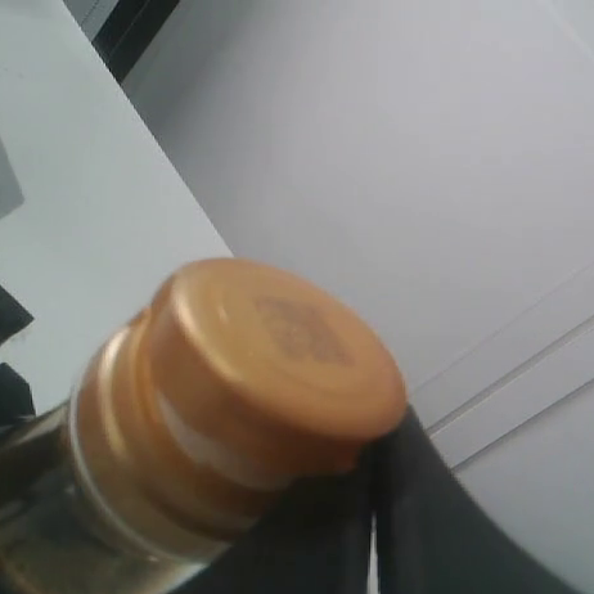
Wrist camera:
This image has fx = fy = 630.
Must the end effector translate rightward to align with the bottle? No
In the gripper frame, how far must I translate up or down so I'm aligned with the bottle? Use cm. 2.8 centimetres up
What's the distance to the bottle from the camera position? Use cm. 8.6 centimetres
